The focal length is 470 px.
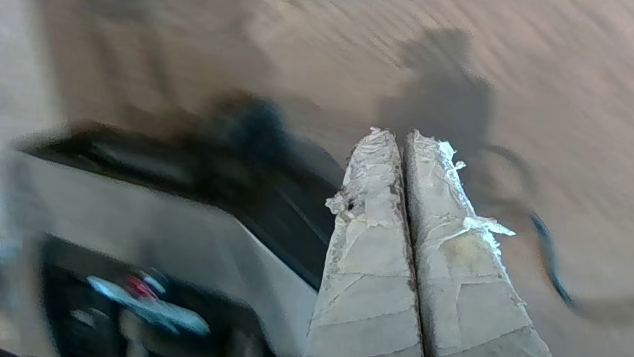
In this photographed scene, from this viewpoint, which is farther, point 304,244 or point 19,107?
point 19,107

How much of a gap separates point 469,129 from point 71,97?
0.58m

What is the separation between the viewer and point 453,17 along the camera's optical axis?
18.11 inches

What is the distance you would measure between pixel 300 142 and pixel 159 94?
213 millimetres

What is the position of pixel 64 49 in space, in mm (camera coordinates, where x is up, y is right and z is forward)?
(183, -354, 697)

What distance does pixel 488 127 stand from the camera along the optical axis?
1.622ft

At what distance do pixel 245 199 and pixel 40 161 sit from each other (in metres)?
0.18

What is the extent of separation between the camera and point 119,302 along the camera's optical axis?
1.565 feet

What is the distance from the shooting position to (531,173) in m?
0.50

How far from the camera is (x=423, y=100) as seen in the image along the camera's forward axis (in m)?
0.51

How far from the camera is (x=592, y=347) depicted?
561mm

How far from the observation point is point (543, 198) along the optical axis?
0.50 m

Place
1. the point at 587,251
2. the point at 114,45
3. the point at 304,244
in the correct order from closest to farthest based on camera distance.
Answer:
the point at 304,244
the point at 587,251
the point at 114,45

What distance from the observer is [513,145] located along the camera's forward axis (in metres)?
0.49

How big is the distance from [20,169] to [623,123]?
1.841 ft

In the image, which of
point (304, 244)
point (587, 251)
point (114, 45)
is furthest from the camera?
point (114, 45)

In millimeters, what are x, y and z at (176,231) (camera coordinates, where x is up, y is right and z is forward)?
(-43, -112, 390)

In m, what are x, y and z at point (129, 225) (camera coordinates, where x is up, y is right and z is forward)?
(-0.039, -0.156, 0.410)

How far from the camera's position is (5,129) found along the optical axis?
82.0 centimetres

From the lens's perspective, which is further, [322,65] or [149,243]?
[322,65]

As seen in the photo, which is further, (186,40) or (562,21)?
(186,40)

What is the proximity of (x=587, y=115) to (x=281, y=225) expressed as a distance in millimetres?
322

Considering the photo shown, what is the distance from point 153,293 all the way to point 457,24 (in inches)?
15.36
